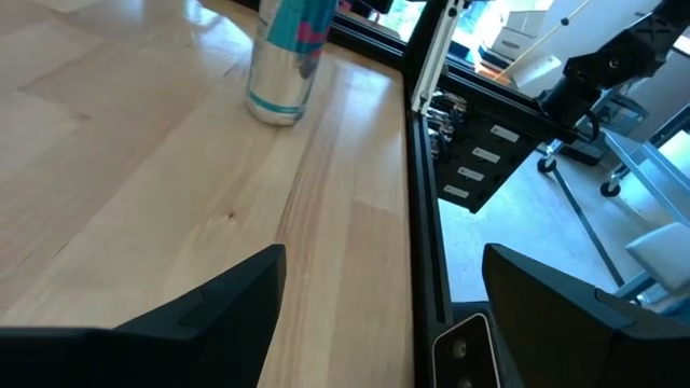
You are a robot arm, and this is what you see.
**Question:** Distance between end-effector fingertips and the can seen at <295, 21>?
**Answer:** 20.3 centimetres

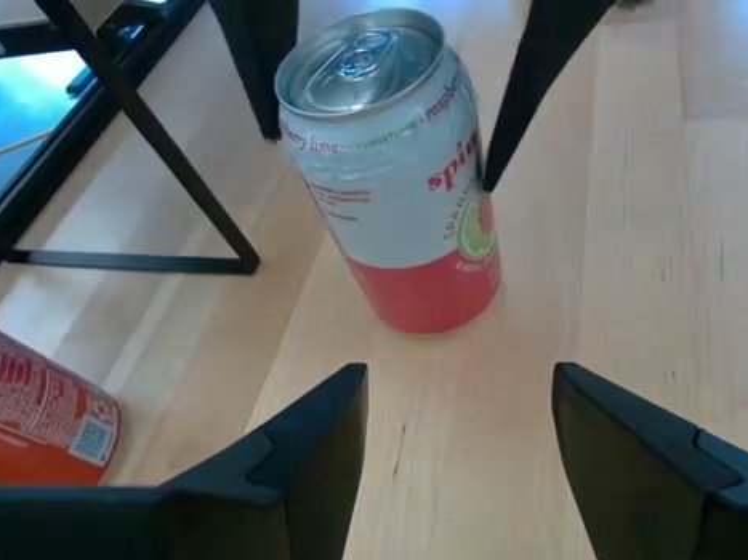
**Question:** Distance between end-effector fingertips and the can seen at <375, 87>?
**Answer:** 9.0 centimetres

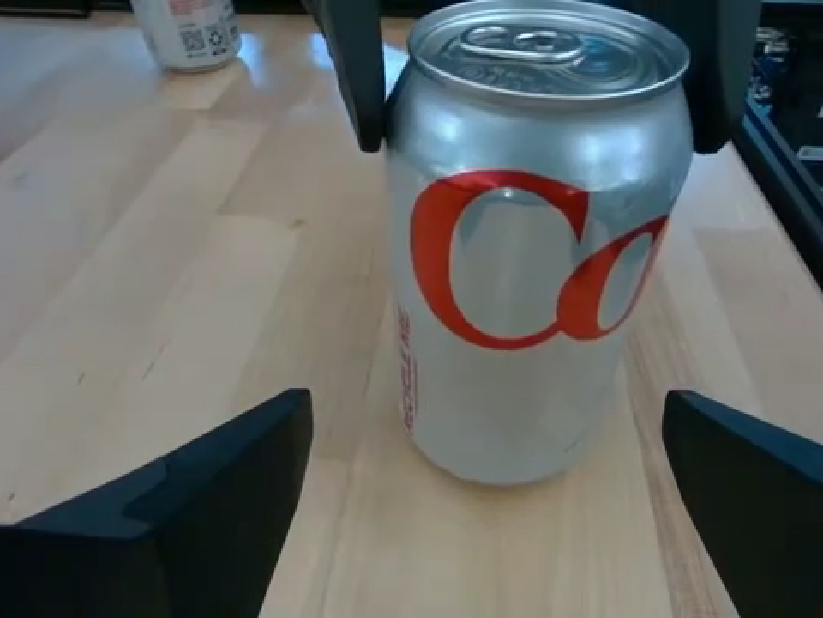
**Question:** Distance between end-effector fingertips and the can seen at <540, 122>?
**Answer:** 5.5 centimetres

